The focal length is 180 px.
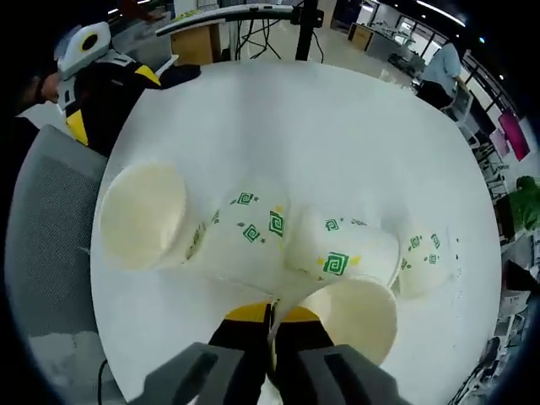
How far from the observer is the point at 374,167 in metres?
0.207

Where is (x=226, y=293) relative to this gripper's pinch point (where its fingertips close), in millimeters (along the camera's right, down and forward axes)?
(-54, 20, 22)

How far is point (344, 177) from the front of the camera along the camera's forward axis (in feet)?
0.646

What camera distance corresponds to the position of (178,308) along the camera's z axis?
0.458 ft

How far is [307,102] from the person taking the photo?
24.1cm

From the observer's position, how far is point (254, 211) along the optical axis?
0.118m

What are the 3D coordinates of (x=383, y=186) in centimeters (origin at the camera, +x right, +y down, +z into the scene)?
(14.8, -3.6, 19.8)

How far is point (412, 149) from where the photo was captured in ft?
0.763

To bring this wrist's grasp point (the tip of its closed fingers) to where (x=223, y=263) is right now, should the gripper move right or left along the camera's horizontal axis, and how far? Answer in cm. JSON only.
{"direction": "left", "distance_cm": 4.1}

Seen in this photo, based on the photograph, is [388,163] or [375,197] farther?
[388,163]

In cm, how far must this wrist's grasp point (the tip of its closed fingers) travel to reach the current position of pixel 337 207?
10.3

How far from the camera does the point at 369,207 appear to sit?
186 millimetres

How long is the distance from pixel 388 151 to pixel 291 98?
0.584 ft

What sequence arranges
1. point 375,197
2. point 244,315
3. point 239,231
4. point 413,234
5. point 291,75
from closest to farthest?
point 244,315 < point 239,231 < point 413,234 < point 375,197 < point 291,75

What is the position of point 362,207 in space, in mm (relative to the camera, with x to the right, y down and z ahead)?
(105, -7, 186)

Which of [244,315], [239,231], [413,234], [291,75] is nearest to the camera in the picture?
[244,315]

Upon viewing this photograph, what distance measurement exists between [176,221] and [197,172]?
4.70 inches

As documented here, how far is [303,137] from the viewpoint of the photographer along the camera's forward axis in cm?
21.3

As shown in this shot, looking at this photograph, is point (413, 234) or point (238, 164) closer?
point (413, 234)

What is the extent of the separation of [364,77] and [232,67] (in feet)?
1.111

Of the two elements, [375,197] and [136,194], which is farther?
[375,197]

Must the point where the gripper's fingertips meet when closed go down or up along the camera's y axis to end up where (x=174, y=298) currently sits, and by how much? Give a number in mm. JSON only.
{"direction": "down", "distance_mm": 30}

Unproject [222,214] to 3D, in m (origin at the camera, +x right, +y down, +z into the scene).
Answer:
(-0.034, 0.001, 0.118)

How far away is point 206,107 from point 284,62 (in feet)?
0.805

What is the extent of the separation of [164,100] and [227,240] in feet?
1.042

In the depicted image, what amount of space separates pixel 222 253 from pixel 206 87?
0.312 meters

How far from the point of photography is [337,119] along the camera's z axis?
0.761ft
